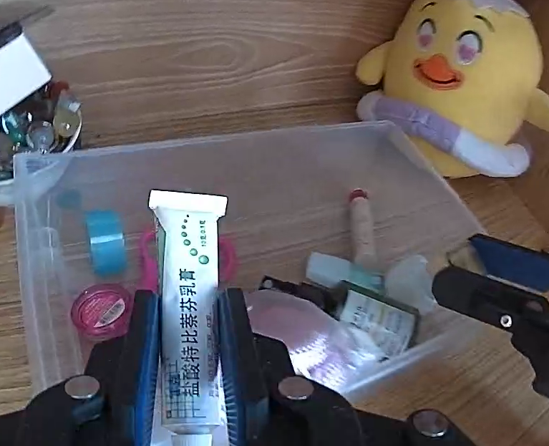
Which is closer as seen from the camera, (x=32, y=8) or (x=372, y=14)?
(x=32, y=8)

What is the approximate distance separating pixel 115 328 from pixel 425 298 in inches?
7.34

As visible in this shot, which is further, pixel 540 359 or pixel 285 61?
pixel 285 61

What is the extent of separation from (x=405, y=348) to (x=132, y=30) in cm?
28.7

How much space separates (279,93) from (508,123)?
0.719ft

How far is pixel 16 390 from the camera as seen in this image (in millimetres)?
194

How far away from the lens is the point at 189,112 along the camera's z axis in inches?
14.89

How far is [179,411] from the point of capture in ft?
0.351

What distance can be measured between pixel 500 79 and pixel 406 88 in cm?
8.6

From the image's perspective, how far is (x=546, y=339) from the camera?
13.8 cm

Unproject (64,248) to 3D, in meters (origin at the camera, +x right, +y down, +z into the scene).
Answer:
(-0.133, 0.018, 0.257)

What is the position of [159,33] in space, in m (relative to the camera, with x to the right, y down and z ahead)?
(-0.086, -0.147, 0.310)

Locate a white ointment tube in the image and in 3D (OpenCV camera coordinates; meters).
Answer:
(190, 303), at (-0.023, 0.022, 0.118)

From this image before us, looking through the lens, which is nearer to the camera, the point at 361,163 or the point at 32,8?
the point at 32,8

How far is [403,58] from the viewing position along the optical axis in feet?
1.211

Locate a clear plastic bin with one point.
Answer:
(33, 232)

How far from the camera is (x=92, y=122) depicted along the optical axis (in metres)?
0.335

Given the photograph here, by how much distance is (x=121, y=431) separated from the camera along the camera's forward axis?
0.225 ft

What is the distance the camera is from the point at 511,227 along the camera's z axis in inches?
15.46
